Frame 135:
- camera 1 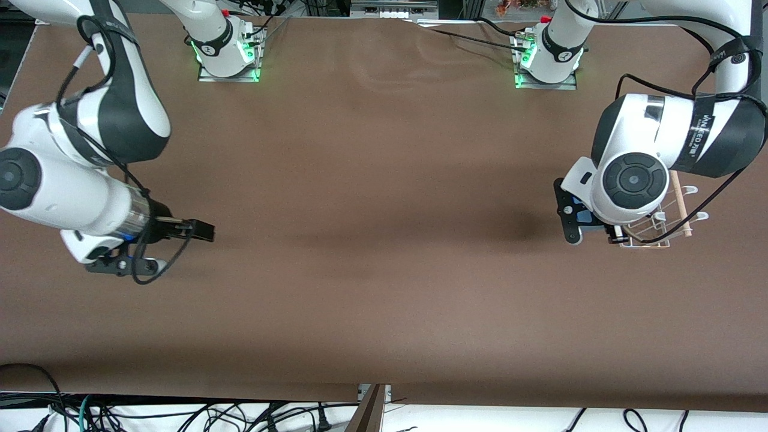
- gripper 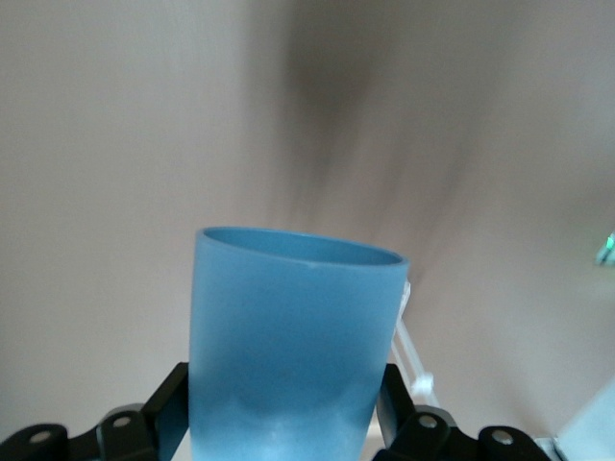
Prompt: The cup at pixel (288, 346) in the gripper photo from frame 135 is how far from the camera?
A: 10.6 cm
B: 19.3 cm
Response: A

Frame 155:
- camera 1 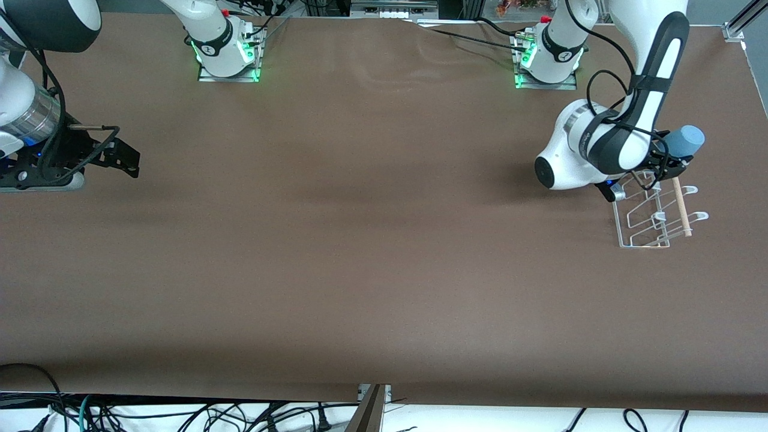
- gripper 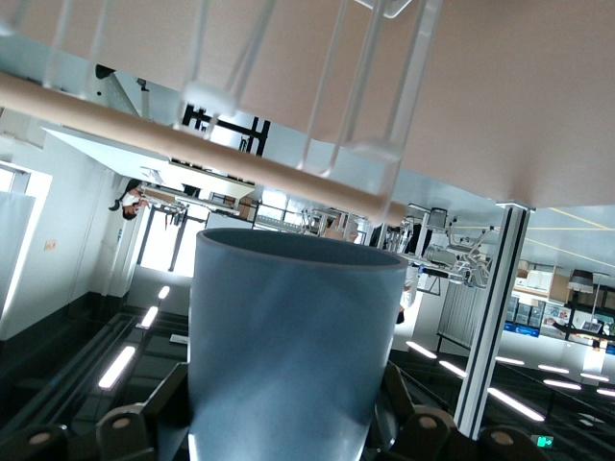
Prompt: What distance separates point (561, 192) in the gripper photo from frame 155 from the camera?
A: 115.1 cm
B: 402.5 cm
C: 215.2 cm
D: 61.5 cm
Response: D

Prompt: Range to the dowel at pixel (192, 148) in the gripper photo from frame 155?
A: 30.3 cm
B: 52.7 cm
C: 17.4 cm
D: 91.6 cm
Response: C

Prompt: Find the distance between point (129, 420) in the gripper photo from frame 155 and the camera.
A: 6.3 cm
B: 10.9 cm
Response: B

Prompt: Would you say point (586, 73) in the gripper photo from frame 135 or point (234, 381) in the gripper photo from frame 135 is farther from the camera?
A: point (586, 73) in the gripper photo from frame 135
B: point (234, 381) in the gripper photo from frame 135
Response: A

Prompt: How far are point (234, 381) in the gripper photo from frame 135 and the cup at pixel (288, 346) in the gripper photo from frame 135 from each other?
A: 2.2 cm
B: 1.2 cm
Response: A

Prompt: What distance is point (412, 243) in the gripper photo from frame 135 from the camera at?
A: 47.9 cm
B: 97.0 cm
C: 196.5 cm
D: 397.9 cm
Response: A

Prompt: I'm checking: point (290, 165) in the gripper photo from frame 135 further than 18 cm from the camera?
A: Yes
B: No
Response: A

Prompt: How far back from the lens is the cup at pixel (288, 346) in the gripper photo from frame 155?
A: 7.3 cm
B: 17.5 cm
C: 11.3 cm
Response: C

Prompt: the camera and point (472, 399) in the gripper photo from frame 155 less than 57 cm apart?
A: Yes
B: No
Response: B

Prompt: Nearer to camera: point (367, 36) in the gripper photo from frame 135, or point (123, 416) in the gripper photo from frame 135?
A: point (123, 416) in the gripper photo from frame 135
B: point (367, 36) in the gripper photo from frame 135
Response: A

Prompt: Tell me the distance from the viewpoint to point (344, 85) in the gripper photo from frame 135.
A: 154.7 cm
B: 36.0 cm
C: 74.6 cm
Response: B

